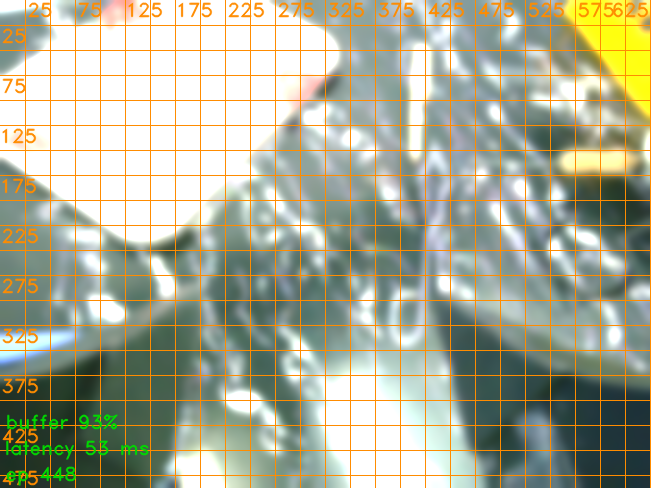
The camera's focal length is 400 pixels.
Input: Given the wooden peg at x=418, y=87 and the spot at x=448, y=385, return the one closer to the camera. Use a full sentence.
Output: The nearer to the camera, of the wooden peg at x=418, y=87 and the spot at x=448, y=385, is the spot at x=448, y=385.
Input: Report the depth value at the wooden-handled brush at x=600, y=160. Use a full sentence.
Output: Along the camera's viewing axis, the wooden-handled brush at x=600, y=160 is 45.2 centimetres out.
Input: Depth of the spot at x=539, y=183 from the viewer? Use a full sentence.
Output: Seen from the camera, the spot at x=539, y=183 lies at a depth of 45.1 centimetres.
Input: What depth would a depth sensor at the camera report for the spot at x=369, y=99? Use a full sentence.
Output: Looking through the camera, the spot at x=369, y=99 is about 47.5 centimetres away.
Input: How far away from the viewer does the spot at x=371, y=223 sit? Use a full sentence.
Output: The spot at x=371, y=223 appears at a camera distance of 40.4 centimetres.
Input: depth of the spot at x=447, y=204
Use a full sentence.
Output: From where the picture was taken, the spot at x=447, y=204 is about 42.5 centimetres away.
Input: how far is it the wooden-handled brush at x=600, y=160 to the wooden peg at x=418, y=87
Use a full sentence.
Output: The 3D distance between the wooden-handled brush at x=600, y=160 and the wooden peg at x=418, y=87 comes to 22.6 centimetres.
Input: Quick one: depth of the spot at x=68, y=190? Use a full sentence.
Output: The depth of the spot at x=68, y=190 is 37.2 centimetres.
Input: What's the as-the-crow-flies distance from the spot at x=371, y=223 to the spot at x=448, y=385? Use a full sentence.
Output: A straight line from the spot at x=371, y=223 to the spot at x=448, y=385 would be 16.7 centimetres long.
